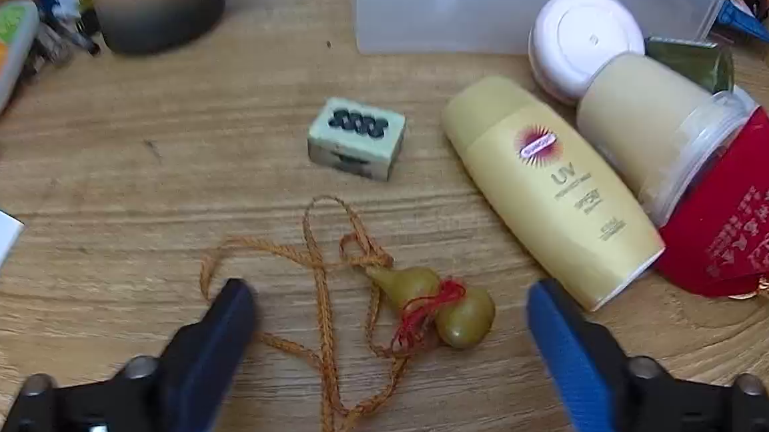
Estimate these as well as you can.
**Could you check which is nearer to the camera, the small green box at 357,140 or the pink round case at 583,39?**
The small green box.

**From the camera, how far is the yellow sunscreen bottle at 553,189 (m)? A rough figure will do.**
Its depth is about 0.13 m.

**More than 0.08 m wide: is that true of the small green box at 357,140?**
no

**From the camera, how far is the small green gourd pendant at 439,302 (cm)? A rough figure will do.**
It's roughly 11 cm from the lens.

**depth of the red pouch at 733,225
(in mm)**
I'd say 111 mm.

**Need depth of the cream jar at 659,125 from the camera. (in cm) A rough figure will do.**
13 cm or so.

